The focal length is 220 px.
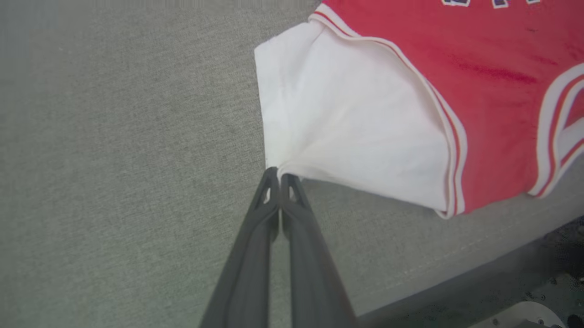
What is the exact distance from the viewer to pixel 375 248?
0.427ft

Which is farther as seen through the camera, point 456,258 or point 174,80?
point 174,80

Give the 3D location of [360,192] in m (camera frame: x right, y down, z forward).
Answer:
(0.043, 0.023, 0.140)

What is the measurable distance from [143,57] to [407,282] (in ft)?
0.778

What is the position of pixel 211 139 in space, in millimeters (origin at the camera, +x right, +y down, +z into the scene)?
(-52, -12, 147)

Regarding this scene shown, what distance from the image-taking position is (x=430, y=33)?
0.157 meters

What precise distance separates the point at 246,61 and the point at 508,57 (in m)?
0.186

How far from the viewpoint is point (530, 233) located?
12.8 centimetres

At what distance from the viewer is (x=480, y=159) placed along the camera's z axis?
0.439ft

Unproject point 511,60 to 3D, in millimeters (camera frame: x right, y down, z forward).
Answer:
(155, -68, 149)

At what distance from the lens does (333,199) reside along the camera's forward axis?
0.138 metres

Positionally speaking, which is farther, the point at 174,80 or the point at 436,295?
the point at 174,80

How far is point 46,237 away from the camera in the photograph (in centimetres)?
13.6

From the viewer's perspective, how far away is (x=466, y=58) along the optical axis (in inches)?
5.92

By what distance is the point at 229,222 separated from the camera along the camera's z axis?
0.443ft

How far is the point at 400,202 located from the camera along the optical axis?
13.7 cm

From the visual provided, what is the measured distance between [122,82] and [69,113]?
0.149 feet

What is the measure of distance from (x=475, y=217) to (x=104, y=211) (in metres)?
0.232

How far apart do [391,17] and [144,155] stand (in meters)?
0.201

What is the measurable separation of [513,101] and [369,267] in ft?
0.478
